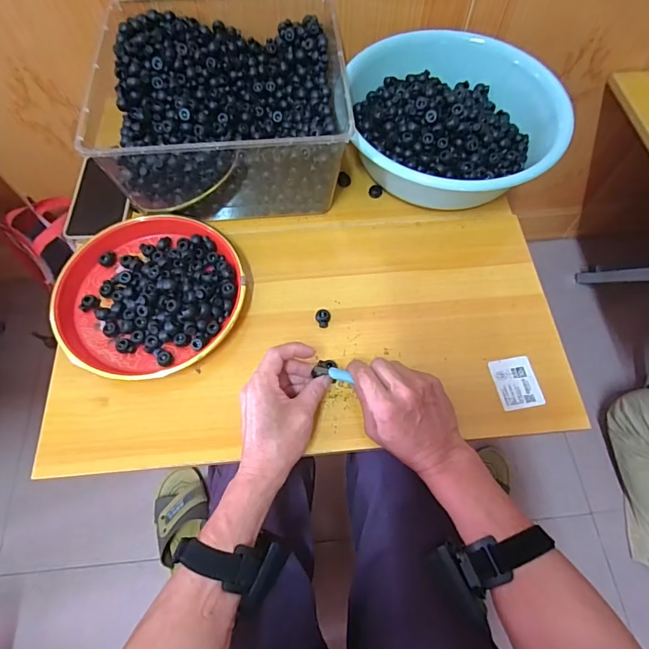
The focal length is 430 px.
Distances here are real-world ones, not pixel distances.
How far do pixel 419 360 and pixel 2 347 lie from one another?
959 mm

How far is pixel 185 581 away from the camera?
0.345 meters

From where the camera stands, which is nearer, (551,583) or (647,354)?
(551,583)

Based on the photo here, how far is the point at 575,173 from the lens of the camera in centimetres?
88.7

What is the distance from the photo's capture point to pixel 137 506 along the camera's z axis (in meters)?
0.845

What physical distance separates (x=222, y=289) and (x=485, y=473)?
344 millimetres

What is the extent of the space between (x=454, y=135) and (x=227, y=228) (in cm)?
31.2

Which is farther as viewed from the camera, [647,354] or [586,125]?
[647,354]

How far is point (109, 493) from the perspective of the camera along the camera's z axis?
85.2 cm

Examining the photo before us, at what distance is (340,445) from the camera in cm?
46.2

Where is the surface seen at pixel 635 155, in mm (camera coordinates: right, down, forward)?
(566, -308, 782)

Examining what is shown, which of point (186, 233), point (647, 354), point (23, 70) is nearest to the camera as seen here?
point (186, 233)

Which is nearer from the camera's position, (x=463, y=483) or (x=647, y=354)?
(x=463, y=483)

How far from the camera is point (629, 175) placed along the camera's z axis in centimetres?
80.8

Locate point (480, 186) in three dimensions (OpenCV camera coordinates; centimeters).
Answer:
(19.2, -17.0, 53.1)

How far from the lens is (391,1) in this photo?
22.27 inches

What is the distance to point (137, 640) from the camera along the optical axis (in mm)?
317

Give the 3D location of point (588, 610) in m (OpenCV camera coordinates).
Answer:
(0.194, 0.210, 0.316)

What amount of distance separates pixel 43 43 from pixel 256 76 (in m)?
0.294

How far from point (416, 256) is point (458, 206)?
0.092 m

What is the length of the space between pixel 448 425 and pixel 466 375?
0.291ft

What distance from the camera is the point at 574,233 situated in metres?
1.039

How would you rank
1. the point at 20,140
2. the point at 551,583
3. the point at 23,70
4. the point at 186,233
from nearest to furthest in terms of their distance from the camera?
the point at 551,583, the point at 186,233, the point at 23,70, the point at 20,140
